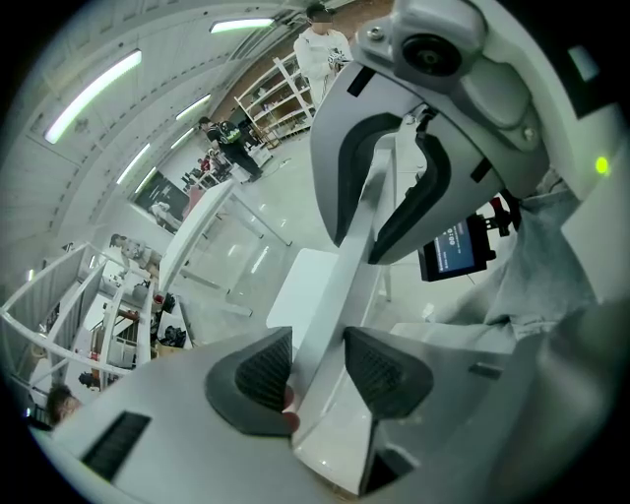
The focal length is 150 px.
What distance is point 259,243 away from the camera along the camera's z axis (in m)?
1.69

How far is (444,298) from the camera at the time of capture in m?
0.71

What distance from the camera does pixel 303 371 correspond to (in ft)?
0.24

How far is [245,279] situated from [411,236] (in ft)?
5.46

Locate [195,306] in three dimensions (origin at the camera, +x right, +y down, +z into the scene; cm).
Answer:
(-175.0, 80.5, 172.0)

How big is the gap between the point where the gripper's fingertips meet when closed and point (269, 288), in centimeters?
128.0

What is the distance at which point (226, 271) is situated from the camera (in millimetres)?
1733

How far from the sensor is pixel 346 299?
9.0 cm

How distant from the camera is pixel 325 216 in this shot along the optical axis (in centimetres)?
9.0

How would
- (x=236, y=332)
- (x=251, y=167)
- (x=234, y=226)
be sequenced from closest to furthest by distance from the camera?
(x=236, y=332), (x=234, y=226), (x=251, y=167)

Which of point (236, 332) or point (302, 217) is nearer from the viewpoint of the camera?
point (236, 332)

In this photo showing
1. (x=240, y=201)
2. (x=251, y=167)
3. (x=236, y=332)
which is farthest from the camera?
(x=251, y=167)

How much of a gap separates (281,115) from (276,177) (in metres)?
2.60

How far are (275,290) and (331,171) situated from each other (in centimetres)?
128.3

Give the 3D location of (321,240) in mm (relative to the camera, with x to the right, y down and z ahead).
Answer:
(40, -90, 1282)

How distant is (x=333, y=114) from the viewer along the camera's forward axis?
0.181 ft

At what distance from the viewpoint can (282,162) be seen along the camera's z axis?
2.80 metres

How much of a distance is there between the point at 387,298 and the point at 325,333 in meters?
0.92

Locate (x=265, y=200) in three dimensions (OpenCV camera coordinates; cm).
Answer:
(-81.0, -80.0, 220.3)

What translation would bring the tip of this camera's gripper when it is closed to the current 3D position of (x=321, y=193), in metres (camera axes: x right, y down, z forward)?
(-0.005, -0.087, -0.028)

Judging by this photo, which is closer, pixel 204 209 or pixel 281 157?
pixel 204 209

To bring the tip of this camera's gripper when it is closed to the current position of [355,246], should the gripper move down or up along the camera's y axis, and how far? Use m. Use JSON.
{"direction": "up", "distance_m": 0.056}

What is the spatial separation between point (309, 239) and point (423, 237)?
1290 millimetres

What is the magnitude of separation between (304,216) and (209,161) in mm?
5754

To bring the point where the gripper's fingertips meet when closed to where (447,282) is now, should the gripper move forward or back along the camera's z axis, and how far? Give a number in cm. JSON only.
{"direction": "forward", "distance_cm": 63.1}

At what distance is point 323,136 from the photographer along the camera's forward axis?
6.3 cm

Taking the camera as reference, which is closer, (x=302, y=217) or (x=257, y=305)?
(x=257, y=305)
